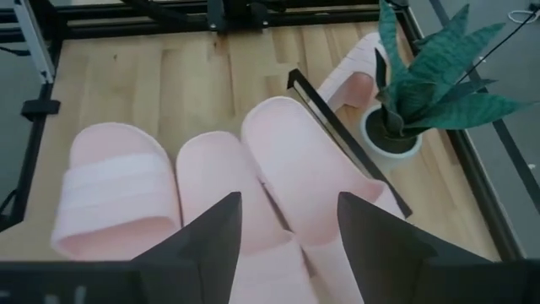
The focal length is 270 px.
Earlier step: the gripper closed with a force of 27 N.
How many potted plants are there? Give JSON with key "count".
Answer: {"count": 1}
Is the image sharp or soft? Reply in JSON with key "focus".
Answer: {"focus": "soft"}
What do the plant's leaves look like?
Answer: The leaves are green with a mottled, banded pattern.
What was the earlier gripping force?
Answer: 27 N
Find the depth of the point at [110, 29]. Tell me briefly.
Answer: I'd say 0.563 m.
